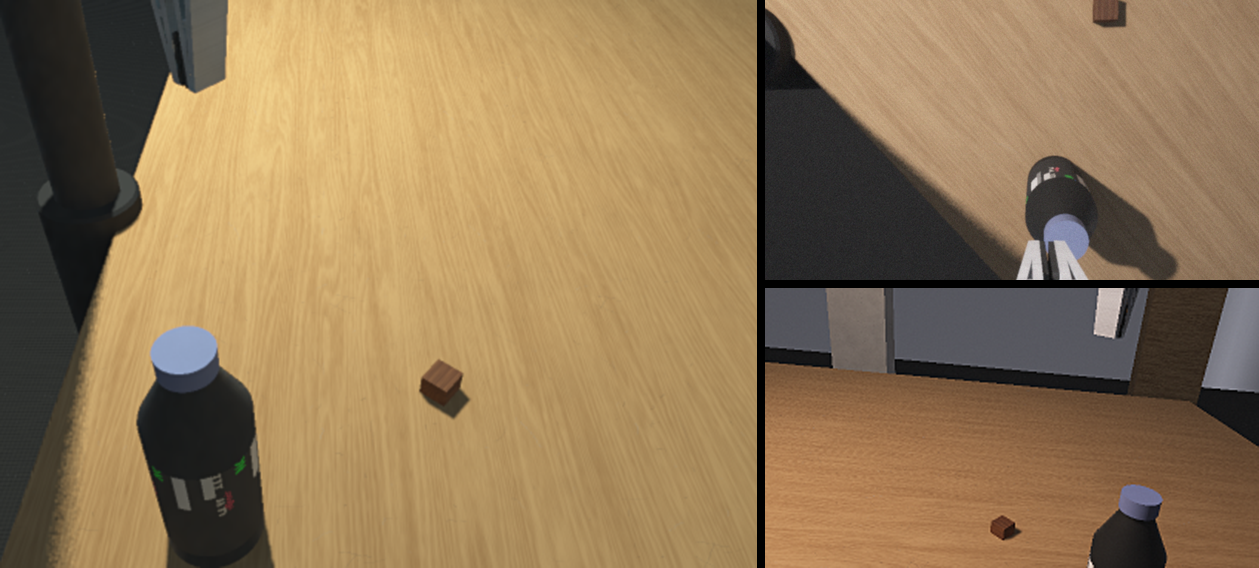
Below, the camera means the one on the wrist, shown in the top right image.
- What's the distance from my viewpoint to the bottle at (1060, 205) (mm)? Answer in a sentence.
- The z-distance from the camera to the bottle at (1060, 205) is 276mm.
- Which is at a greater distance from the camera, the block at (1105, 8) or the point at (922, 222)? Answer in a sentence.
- Between the block at (1105, 8) and the point at (922, 222), the greater distance from the camera belongs to the point at (922, 222).
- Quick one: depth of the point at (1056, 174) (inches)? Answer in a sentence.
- The point at (1056, 174) has a depth from the camera of 12.6in.
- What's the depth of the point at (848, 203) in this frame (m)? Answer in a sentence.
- Relative to the camera, the point at (848, 203) sits at a depth of 1.173m.
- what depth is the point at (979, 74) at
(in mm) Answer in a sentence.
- The depth of the point at (979, 74) is 397mm.
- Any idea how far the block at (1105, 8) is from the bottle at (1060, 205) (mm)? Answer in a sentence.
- The bottle at (1060, 205) lies at a distance from the block at (1105, 8) of about 201mm.
